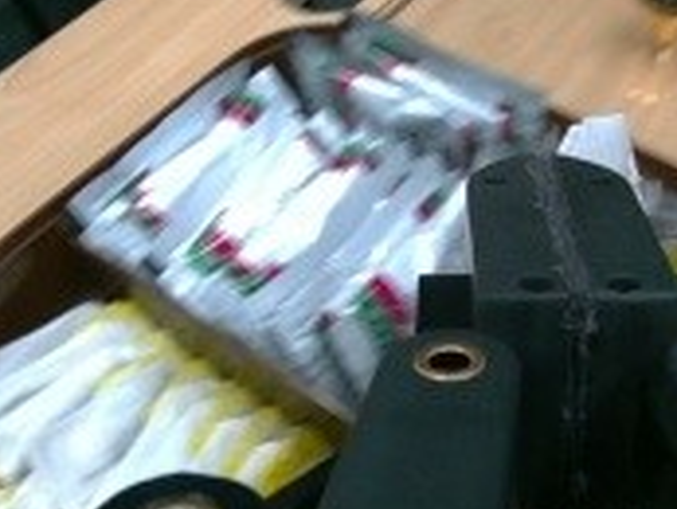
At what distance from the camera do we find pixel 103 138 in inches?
15.35

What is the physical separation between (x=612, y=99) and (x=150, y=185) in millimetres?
207

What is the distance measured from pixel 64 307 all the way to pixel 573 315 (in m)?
0.25

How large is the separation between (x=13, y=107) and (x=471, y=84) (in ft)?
0.74

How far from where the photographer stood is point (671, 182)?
0.859 feet

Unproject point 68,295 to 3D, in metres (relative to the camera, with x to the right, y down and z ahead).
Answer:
(-0.088, 0.014, 0.301)

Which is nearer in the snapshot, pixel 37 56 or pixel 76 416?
pixel 76 416

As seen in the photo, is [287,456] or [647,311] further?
[287,456]

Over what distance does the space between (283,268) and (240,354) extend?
3.0 cm

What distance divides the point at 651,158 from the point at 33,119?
27.3 centimetres

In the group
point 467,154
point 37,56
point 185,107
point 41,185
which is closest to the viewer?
point 467,154

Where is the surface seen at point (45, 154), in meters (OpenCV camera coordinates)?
(-0.123, -0.043, 0.388)

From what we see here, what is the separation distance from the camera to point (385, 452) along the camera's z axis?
6.6 centimetres

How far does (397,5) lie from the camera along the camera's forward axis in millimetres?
426

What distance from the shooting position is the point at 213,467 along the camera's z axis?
0.26m

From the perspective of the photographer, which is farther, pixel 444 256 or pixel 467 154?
pixel 467 154

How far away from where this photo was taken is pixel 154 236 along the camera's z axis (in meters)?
0.28

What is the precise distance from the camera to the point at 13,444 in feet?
0.88

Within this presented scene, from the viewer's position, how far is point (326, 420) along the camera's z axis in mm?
250

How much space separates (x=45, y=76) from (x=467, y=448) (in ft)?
1.29

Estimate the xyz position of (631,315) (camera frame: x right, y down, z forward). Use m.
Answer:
(0.029, 0.006, 0.082)

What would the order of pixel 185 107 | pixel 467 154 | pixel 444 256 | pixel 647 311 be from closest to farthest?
1. pixel 647 311
2. pixel 444 256
3. pixel 467 154
4. pixel 185 107

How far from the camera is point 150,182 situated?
296 millimetres
